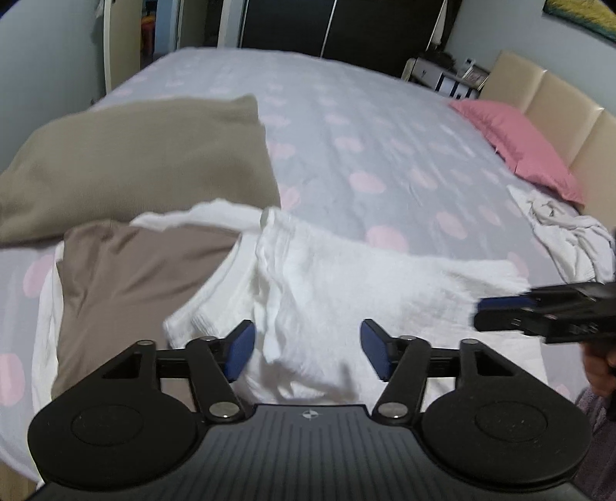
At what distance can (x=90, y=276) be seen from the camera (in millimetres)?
206

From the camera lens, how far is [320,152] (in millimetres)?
562

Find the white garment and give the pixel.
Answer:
[370,284]

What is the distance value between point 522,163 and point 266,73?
1.048 metres

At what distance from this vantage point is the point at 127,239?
0.248 metres

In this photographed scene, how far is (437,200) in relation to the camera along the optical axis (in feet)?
1.832

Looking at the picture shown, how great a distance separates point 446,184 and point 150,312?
0.651 meters

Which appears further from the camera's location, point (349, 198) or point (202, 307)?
point (349, 198)

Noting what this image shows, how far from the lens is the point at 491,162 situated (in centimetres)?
86.4

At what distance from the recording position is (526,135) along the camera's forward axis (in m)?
0.953

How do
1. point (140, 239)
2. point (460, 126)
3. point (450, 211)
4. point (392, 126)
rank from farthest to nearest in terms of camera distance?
point (460, 126) → point (392, 126) → point (450, 211) → point (140, 239)

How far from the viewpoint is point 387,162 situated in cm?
61.0

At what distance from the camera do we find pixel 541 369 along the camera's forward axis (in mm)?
295

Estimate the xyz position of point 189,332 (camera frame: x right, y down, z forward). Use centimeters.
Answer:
(-8.8, 5.3, 19.0)

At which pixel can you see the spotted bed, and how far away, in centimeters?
[385, 146], 66.6 centimeters

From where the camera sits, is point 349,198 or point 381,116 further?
point 381,116

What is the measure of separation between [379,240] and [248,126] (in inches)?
11.07

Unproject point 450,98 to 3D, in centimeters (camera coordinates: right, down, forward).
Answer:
(85.5, -100.3, 145.0)

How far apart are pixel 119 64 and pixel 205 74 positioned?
1334mm
